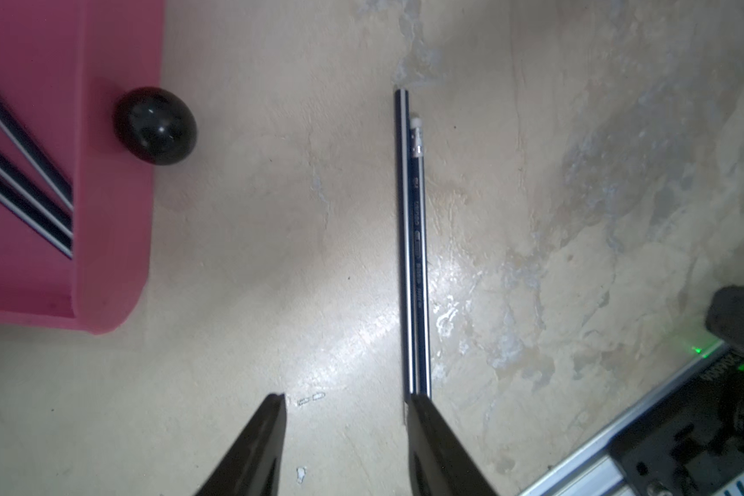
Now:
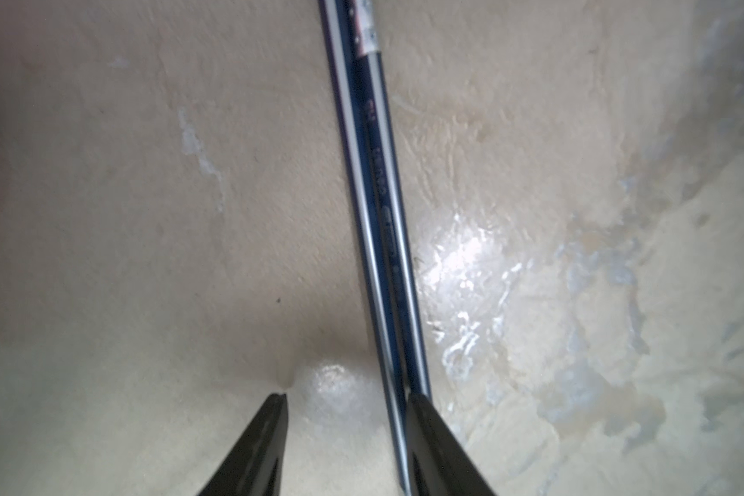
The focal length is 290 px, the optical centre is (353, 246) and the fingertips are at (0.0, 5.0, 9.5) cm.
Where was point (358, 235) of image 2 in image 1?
[400, 244]
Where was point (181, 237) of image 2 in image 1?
[299, 234]
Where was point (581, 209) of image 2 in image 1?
[513, 245]
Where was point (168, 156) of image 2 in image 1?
[302, 189]
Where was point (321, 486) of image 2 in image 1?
[354, 404]
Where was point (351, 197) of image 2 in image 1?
[399, 223]
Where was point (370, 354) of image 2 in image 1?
[397, 317]
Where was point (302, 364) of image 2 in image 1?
[355, 319]
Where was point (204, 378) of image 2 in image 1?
[294, 323]
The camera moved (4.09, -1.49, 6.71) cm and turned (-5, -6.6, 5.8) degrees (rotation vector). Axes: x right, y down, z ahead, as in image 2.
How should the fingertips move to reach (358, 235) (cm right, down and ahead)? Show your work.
Match in image 1: (400, 244)
Lens distortion: small
With the camera's turn undone = (400, 244) rotated by (5, 6.6, -5.8) degrees = (434, 212)
Disparity in x = 434 - 358 = 76 px
Pixels from centre = 434 - 353 = 81 px
Depth = (focal length * move right - pixels from centre * move ahead) / disparity = (290 * 4.09 - 81 * 6.71) / 76 = (1186.1 - 543.51) / 76 = 642.59 / 76 = 8.5 cm
Right of the camera = (x - centre x) * depth / focal length = (358 - 353) * 8.5 / 290 = 0.1 cm
Down from the camera = (y - centre y) * depth / focal length = (235 - 246) * 8.5 / 290 = -0.3 cm
Offset = (right, down, depth) - fingertips = (0.1, -0.3, 8.5) - (0.0, 5.0, 9.5) = (0.1, -5.3, -1.0) cm
Between the fingers? no
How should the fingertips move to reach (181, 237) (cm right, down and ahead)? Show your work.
Match in image 1: (299, 234)
Lens distortion: small
With the camera's turn undone = (299, 234) rotated by (5, 6.6, -5.8) degrees = (331, 213)
Disparity in x = 331 - 181 = 150 px
Pixels from centre = 331 - 353 = -22 px
Depth = (focal length * move right - pixels from centre * move ahead) / disparity = (290 * 4.09 - (-22) * 6.71) / 150 = (1186.1 - (-147.62)) / 150 = 1333.72 / 150 = 8.9 cm
Right of the camera = (x - centre x) * depth / focal length = (181 - 353) * 8.9 / 290 = -5.3 cm
Down from the camera = (y - centre y) * depth / focal length = (237 - 246) * 8.9 / 290 = -0.3 cm
Offset = (right, down, depth) - fingertips = (-5.3, -0.3, 8.9) - (0.0, 5.0, 9.5) = (-5.3, -5.3, -0.6) cm
Between the fingers? no
